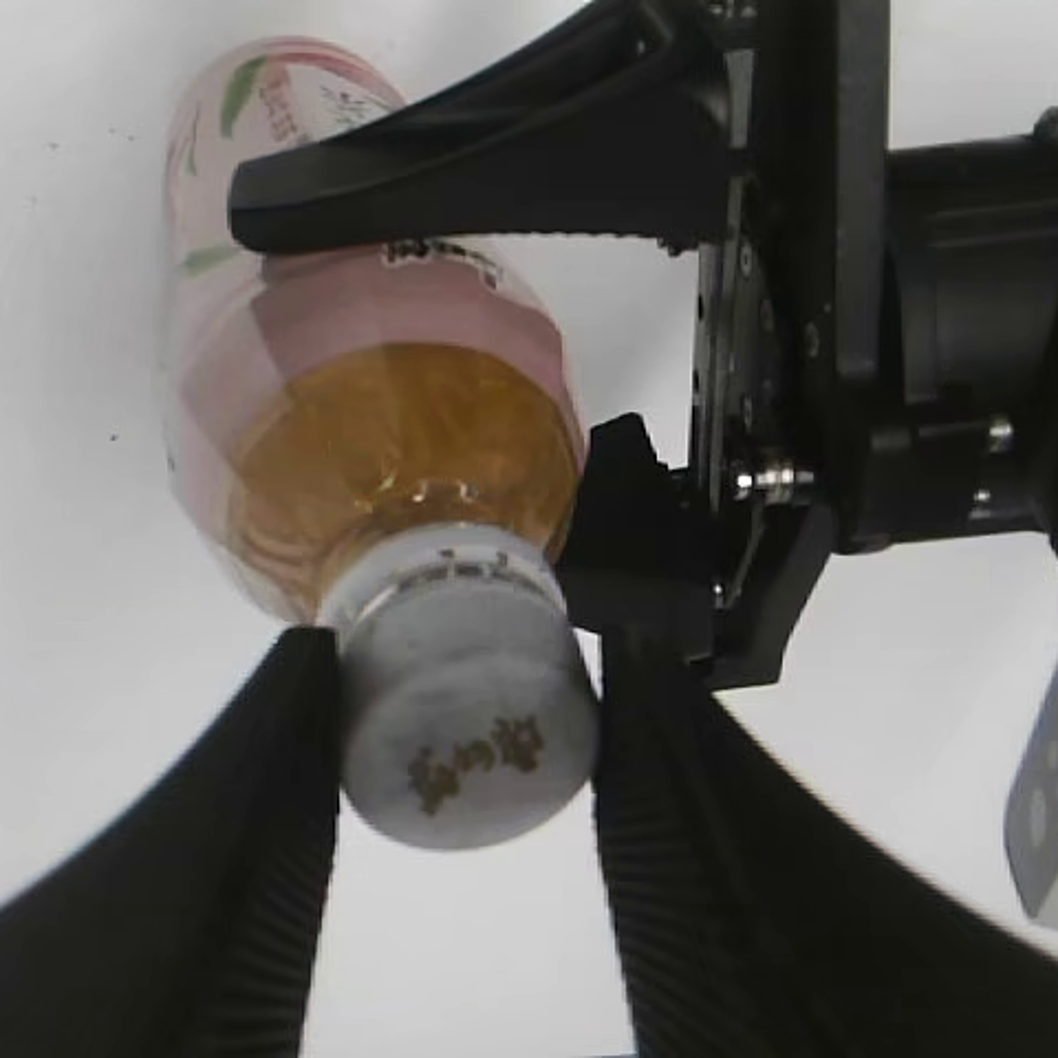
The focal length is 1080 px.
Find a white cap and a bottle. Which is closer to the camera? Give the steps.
White cap: pixel (470, 728), depth ~ 11.2 cm
Bottle: pixel (378, 441), depth ~ 13.9 cm
Comparison: 11.2 < 13.9
Closer to the camera: white cap
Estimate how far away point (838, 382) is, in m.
0.156
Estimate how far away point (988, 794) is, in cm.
53.4
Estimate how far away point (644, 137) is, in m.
0.143
